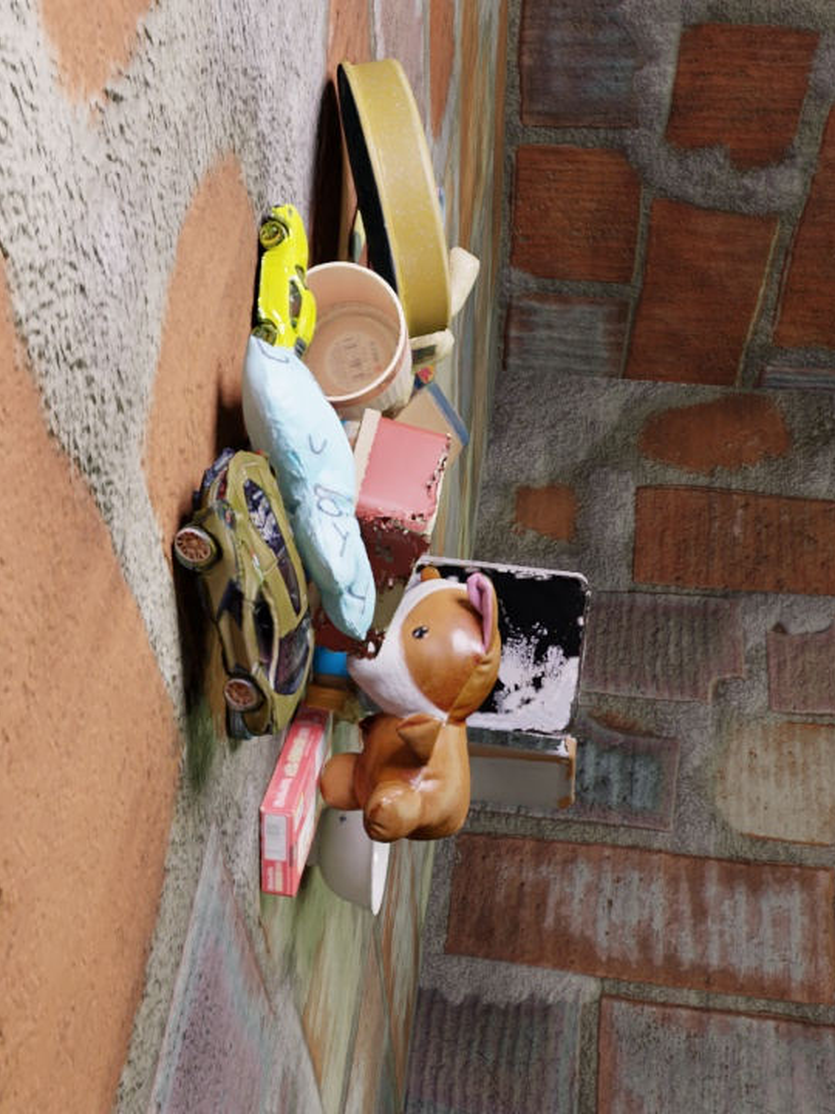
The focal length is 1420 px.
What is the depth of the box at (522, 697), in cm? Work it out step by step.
Edges: (505, 564), (505, 808)
Physical size ≈ 20.0 cm
Size in pixels = 808 - 564 = 244 px
Distance = focal length · physical size / size in pixels = 1420 · 20.0 / 244 = 116.4 cm
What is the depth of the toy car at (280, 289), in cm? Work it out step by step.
Edges: (291, 204), (284, 348)
Physical size ≈ 8.4 cm
Size in pixels = √((291 - 284)² + (348 - 204)²) = 144 px
Distance = focal length · physical size / size in pixels = 1420 · 8.4 / 144 = 82.8 cm
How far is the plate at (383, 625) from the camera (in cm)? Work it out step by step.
Edges: (386, 539), (390, 711)
Physical size ≈ 16.2 cm
Size in pixels = √((390 - 386)² + (711 - 539)²) = 172 px
Distance = focal length · physical size / size in pixels = 1420 · 16.2 / 172 = 133.7 cm
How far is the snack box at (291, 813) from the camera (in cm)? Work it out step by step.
Edges: (309, 705), (272, 894)
Physical size ≈ 14.2 cm
Size in pixels = √((309 - 272)² + (894 - 705)²) = 193 px
Distance = focal length · physical size / size in pixels = 1420 · 14.2 / 193 = 104.5 cm
